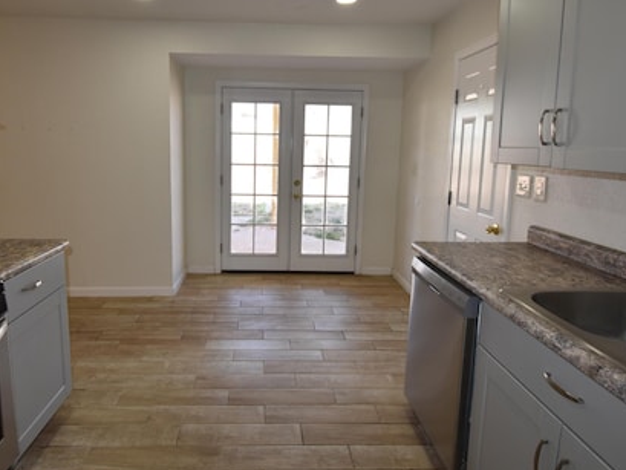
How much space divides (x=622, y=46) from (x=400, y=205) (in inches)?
129

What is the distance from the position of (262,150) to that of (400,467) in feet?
10.7

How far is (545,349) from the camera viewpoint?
1328 mm

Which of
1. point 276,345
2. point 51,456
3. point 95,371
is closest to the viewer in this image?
point 51,456

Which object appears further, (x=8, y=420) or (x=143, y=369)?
(x=143, y=369)

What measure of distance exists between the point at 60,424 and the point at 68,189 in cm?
224

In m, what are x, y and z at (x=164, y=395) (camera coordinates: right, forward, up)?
(-0.89, 2.46, -0.94)

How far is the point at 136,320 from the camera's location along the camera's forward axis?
3420mm

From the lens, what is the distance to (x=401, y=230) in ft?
15.1

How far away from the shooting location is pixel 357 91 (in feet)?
14.6

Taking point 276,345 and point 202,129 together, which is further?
point 202,129

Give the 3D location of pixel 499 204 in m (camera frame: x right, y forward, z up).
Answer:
(1.14, 2.74, 0.20)

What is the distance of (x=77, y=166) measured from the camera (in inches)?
141

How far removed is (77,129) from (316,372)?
2.90 meters

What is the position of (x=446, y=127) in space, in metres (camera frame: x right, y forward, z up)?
(1.06, 3.48, 0.88)

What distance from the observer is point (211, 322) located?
3.46m

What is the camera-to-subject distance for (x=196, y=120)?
4.28 m

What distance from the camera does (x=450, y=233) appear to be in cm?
342

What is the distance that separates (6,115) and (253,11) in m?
2.37

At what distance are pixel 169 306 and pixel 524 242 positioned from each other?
282 cm

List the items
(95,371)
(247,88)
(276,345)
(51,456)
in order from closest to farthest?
(51,456), (95,371), (276,345), (247,88)

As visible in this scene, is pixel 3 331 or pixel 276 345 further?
pixel 276 345

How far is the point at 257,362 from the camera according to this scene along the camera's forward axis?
2.88m
